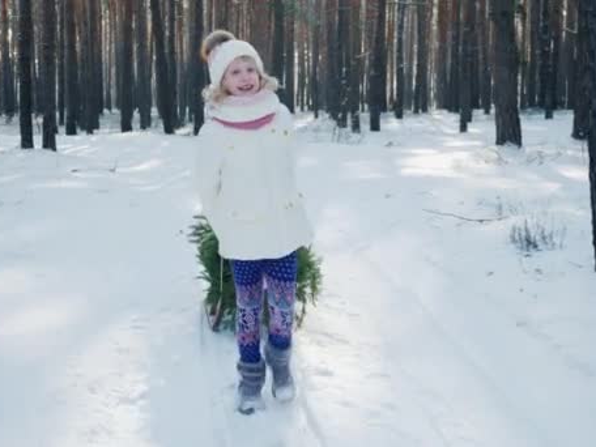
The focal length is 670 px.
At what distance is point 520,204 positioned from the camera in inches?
310

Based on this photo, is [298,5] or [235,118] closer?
[235,118]

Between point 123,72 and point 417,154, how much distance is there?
12679 mm

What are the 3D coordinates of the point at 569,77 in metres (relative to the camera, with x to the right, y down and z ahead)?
(11.93, -6.41, 29.49)

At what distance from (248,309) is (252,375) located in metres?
0.36

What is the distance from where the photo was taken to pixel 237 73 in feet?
11.0

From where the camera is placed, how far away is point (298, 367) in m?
4.18

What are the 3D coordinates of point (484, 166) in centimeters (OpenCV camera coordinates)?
(323, -98, 1162)

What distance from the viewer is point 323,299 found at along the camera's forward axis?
5.45 metres

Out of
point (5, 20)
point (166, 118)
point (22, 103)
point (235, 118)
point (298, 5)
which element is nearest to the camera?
point (235, 118)

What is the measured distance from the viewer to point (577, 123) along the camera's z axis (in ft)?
50.3

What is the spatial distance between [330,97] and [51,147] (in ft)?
53.6

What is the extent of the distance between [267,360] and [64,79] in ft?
105

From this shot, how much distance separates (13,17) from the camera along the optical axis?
41.5m

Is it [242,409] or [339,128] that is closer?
[242,409]

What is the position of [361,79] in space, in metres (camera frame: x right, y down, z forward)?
(3.66, -8.33, 38.66)

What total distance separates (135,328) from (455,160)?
29.7 ft

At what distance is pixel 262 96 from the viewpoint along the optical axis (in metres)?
3.40

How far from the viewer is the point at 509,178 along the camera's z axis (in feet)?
33.2

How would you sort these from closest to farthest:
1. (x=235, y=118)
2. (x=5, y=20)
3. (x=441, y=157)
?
(x=235, y=118)
(x=441, y=157)
(x=5, y=20)

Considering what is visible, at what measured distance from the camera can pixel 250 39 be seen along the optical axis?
113 ft

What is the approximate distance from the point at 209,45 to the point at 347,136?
15275 mm

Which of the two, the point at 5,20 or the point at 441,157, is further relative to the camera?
the point at 5,20
